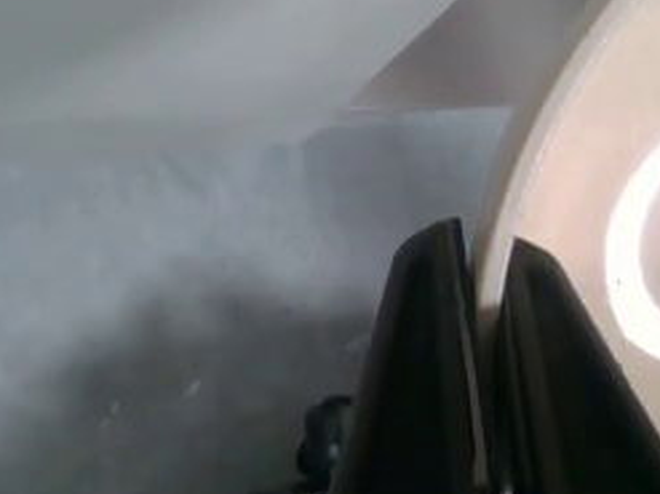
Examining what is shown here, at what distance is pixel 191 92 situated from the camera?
0.45 meters

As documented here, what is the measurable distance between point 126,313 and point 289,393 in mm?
156

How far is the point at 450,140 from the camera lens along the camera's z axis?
84.7 cm

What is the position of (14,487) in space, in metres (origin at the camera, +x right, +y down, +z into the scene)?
(-0.250, 0.193, 0.708)

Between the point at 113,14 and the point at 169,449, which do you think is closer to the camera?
the point at 113,14

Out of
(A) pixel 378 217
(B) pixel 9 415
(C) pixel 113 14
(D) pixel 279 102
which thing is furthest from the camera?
(A) pixel 378 217

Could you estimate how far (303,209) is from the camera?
79.7cm

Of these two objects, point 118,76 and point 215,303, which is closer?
point 118,76

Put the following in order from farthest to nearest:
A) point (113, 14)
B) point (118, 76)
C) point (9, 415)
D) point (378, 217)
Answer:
1. point (378, 217)
2. point (9, 415)
3. point (118, 76)
4. point (113, 14)

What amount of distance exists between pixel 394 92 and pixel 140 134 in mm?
256

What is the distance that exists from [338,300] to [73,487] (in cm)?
27.3

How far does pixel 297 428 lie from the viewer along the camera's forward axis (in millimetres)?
776

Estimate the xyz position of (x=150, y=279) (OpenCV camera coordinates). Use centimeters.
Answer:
(-14.9, 2.8, 75.4)

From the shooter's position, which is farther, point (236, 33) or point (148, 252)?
point (148, 252)

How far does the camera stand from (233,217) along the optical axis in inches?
30.65

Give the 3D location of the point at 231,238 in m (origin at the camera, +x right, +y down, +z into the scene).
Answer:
(-0.084, -0.006, 0.776)

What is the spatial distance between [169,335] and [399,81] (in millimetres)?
287

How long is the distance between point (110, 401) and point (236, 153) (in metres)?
0.24

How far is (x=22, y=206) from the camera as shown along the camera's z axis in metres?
0.73

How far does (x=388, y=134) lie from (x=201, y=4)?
0.51m

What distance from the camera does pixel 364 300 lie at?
807 millimetres

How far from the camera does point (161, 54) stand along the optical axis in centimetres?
38.7

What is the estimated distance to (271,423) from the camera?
769 mm
